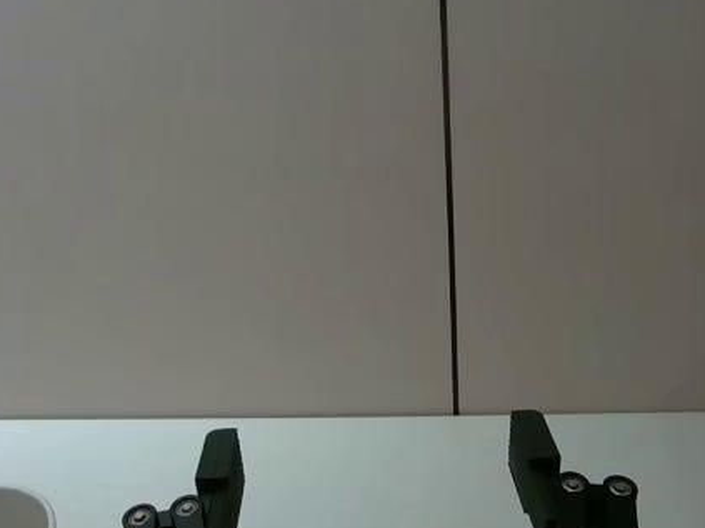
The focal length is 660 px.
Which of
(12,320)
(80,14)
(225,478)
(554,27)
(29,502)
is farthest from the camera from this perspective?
(12,320)

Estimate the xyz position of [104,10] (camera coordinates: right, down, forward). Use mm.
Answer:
(-159, -162, 416)

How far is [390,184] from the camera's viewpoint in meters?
0.441

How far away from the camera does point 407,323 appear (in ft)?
1.588

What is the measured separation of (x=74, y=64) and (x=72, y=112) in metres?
0.033

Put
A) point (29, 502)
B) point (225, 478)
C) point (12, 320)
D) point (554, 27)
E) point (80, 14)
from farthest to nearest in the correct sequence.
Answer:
point (12, 320)
point (80, 14)
point (554, 27)
point (29, 502)
point (225, 478)

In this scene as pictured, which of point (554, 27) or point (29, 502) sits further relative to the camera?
point (554, 27)

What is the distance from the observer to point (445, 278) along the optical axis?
1.526 ft

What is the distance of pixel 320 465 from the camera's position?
1.568 ft

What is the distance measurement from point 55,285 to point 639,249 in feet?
1.406

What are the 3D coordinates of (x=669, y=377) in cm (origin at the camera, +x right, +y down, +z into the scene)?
(23.0, 8.3, 47.5)

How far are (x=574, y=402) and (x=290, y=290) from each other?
229mm

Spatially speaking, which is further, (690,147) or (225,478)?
(690,147)

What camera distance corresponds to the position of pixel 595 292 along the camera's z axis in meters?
0.455

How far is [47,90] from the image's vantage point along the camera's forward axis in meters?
0.443

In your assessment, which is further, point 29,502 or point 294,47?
point 294,47

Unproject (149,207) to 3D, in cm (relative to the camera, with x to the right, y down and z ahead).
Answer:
(-14.6, -4.1, 47.1)

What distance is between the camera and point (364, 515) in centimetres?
43.3

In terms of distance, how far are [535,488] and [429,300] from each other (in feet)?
1.047

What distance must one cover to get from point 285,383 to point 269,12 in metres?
0.277

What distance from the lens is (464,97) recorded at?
41.1 centimetres

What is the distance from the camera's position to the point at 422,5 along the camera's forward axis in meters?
0.391

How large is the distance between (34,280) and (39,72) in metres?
0.163
